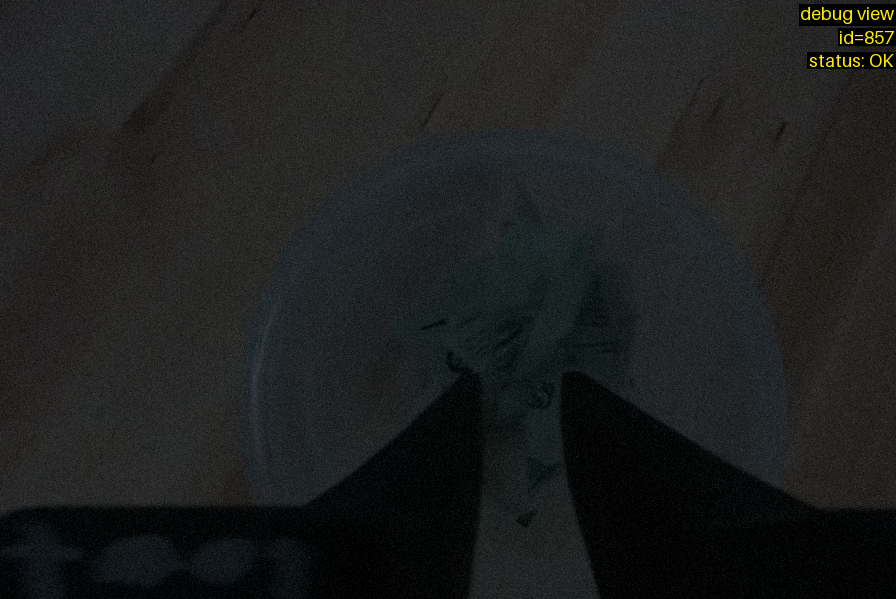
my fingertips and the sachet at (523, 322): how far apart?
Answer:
0.7 inches
